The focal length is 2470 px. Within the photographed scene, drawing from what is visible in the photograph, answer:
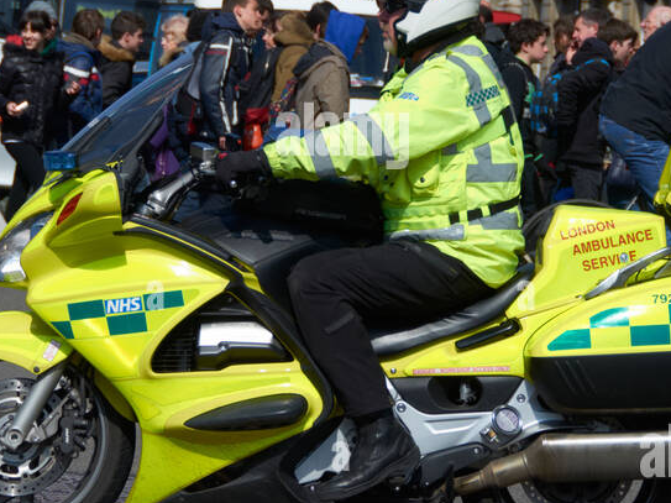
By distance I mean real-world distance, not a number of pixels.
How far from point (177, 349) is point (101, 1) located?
31059 mm

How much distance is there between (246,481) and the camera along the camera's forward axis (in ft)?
22.9

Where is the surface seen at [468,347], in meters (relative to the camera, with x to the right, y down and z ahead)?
(0.38, 0.28, 7.12)

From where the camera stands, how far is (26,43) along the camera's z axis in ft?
54.7

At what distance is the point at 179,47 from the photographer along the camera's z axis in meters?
19.0

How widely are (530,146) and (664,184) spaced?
10008 mm

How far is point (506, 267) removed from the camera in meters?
7.10

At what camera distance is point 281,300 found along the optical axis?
709 centimetres

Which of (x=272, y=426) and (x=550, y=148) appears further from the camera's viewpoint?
(x=550, y=148)

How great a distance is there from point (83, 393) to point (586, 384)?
1.45m

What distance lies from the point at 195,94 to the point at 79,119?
7.60 m

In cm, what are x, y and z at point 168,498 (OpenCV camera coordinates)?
(-48, 71, 707)

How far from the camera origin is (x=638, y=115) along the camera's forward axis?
12.6 metres

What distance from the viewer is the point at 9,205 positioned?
20.1 metres

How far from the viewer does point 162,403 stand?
7.02 m

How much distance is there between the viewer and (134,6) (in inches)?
1473

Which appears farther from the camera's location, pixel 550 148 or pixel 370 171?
pixel 550 148

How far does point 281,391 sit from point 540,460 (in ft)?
2.48

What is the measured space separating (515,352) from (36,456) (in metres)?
1.42

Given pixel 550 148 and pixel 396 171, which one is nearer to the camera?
pixel 396 171

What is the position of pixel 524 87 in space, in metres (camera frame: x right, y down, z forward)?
(1.26, -1.09, 16.40)
